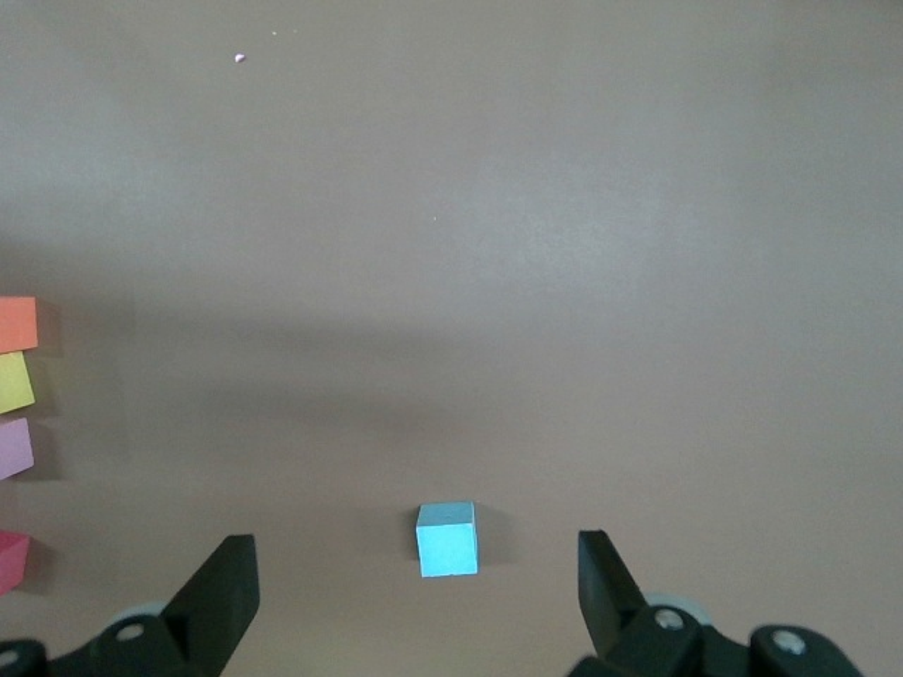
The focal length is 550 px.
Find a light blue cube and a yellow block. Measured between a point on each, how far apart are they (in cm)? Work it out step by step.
Light blue cube: pixel (446, 525), depth ~ 58.3 cm
Yellow block: pixel (17, 394), depth ~ 62.7 cm
Gap across the image ~ 51.6 cm
Depth gap = 62.7 - 58.3 = 4.4 cm
Total distance = sqrt(gap across the image**2 + depth gap**2) = sqrt(51.6**2 + 4.4**2) = 51.8 cm
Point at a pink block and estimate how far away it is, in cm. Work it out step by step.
Location: (17, 457)
Opposite edges: (16, 419), (16, 473)
Apparent size = 473 - 419 = 54 px
Physical size ~ 6.3 cm
Distance from the camera = focal length * physical size / apparent size = 550 * 6.3 / 54 = 64.2 cm
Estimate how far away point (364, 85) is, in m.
0.580
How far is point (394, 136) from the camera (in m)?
0.585
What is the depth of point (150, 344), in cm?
62.6
